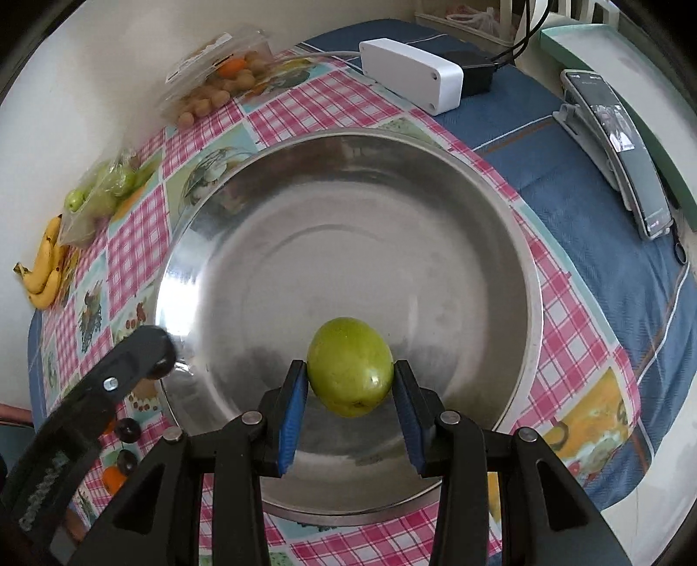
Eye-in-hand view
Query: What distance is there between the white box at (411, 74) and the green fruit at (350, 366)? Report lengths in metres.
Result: About 0.230 m
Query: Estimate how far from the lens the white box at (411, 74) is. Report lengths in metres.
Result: About 0.160 m
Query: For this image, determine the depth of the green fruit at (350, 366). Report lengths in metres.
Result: About 0.103 m
